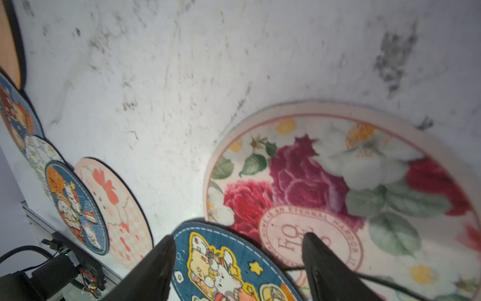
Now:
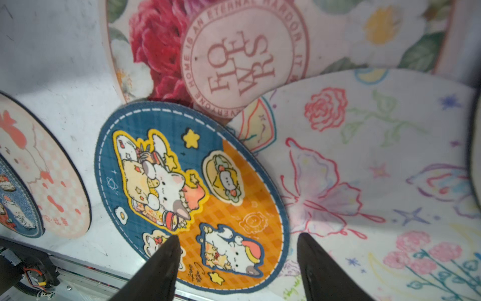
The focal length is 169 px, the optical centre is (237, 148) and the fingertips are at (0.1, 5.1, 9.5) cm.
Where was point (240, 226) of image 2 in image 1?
out of view
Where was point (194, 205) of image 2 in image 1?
out of view
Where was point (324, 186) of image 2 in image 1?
out of view
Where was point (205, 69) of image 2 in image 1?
[277, 233]
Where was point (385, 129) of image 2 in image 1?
out of view
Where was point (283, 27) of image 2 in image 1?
[345, 241]
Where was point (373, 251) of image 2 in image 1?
out of view
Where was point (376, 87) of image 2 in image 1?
out of view
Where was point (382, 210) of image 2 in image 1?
out of view
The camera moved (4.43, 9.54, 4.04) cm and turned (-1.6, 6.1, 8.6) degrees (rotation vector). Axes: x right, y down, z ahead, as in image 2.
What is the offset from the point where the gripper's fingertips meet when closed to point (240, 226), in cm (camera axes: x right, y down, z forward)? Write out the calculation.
In image 1: out of view, so can't triangulate
Depth by eye ≈ 12.8 cm
Right of the camera ≈ 0.2 cm
Down from the camera ≈ 5.5 cm
Offset = (right, down, depth) - fingertips = (0.2, 5.5, 12.8) - (0.1, 5.1, 9.5) = (0.1, 0.4, 3.3) cm
Between the fingers? no
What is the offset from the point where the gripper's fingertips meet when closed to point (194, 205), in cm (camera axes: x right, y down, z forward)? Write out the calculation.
In image 1: out of view, so can't triangulate
Depth by eye ≈ 13.4 cm
Right of the camera ≈ -3.4 cm
Down from the camera ≈ 4.2 cm
Offset = (right, down, depth) - fingertips = (-3.4, 4.2, 13.4) - (0.1, 5.1, 9.5) = (-3.5, -0.9, 3.9) cm
Between the fingers? no
